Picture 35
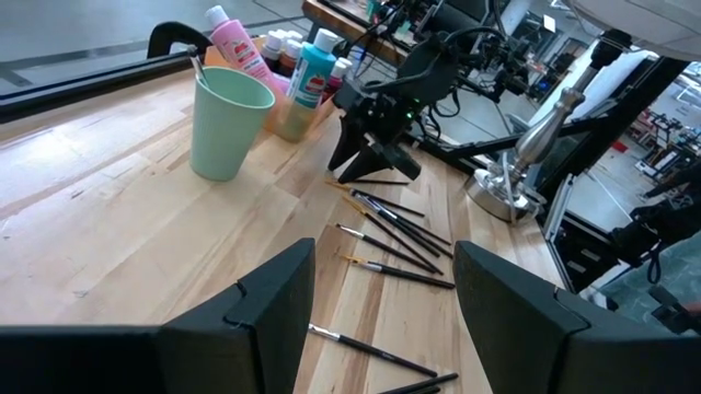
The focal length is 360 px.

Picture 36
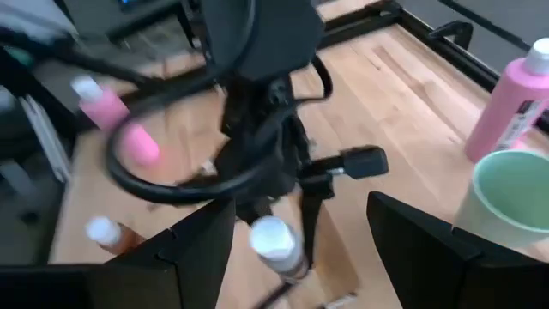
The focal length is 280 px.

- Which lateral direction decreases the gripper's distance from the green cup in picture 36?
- right
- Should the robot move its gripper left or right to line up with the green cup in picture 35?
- left
